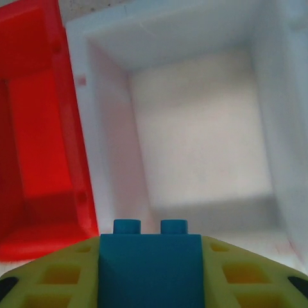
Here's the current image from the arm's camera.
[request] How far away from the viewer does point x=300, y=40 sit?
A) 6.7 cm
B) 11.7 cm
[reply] B
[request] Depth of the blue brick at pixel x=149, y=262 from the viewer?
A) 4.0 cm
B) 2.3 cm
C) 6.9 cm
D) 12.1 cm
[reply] C
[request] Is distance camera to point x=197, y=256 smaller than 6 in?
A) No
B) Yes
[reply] B
